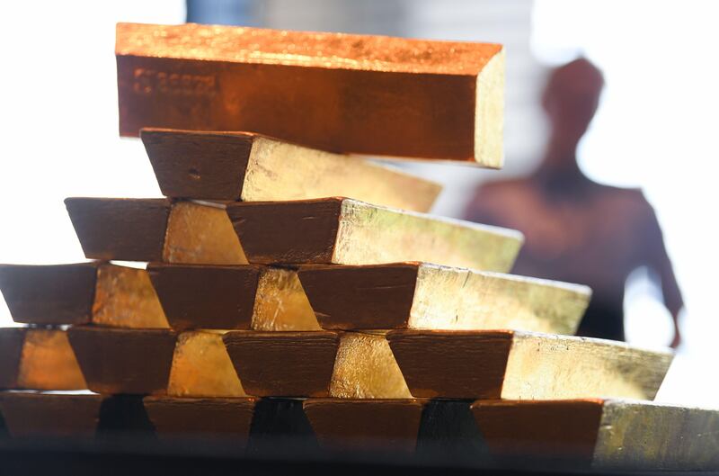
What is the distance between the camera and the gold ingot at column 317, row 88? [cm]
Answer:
102.4 cm.
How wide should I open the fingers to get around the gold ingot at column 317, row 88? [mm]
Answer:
72 mm.
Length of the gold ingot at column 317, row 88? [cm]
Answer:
25.0 cm.
